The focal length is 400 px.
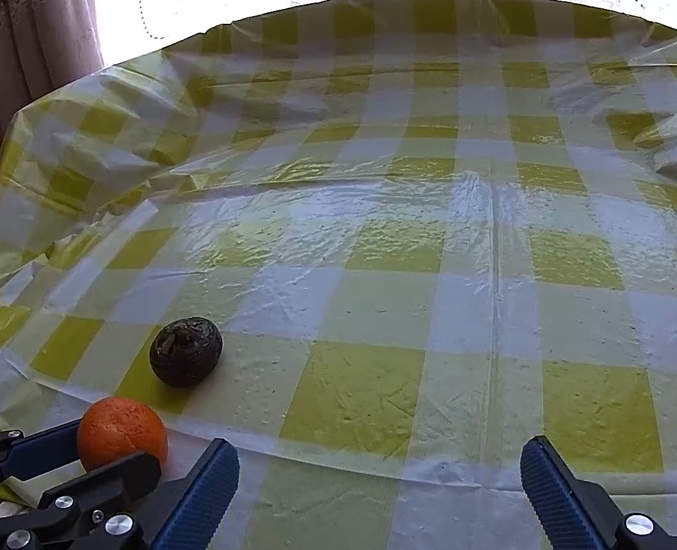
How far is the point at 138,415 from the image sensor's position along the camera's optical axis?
0.15 metres

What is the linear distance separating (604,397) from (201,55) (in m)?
0.68

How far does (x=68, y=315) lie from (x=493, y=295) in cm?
31.6

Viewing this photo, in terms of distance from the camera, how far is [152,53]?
1.796 ft

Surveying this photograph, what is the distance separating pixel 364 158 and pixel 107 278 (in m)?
0.26

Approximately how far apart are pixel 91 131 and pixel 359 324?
46.4 cm

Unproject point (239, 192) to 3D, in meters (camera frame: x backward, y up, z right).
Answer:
(-0.358, 0.078, -0.093)

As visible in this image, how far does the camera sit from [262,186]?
359mm

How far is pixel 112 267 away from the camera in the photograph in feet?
1.03

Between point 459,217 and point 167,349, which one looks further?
point 459,217

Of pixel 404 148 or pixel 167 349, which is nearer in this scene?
pixel 167 349

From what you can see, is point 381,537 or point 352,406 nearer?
point 381,537

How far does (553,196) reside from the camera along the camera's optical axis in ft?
0.88

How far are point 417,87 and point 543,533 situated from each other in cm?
48.1

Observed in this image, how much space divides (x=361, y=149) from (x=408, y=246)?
179 millimetres

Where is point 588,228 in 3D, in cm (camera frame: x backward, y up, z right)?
(-23.3, 3.8, 16.9)

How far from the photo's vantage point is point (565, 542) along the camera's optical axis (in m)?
0.07

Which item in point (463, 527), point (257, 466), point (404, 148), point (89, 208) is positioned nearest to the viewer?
point (463, 527)

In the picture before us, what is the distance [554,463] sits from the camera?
0.269 ft

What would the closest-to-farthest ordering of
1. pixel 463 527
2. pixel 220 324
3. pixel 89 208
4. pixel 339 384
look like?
pixel 463 527 < pixel 339 384 < pixel 220 324 < pixel 89 208

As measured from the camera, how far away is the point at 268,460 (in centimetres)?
15.3

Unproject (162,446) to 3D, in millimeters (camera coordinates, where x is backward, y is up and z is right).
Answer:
(-146, -69, -77)

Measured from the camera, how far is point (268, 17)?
0.51 meters
